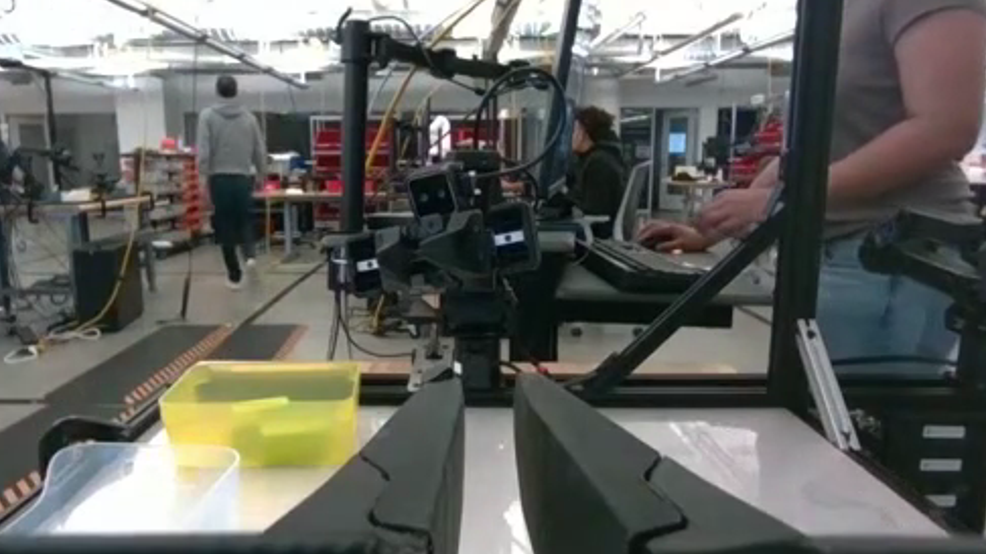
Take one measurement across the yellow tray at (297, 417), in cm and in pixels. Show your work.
Real size ~ 17.4 cm
Edges: (161, 413), (355, 415)
Size in pixels = sqrt((355 - 161)**2 + (415 - 413)**2) = 194 px
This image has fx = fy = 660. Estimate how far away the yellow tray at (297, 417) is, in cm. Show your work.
Distance from the camera = focal length * real size / size in pixels = 660 * 17.4 / 194 = 59.2 cm
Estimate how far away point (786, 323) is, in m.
0.721
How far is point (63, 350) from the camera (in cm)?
298.3
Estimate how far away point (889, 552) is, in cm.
3.5
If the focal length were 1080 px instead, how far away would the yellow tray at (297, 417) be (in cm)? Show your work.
Distance from the camera = focal length * real size / size in pixels = 1080 * 17.4 / 194 = 96.9 cm
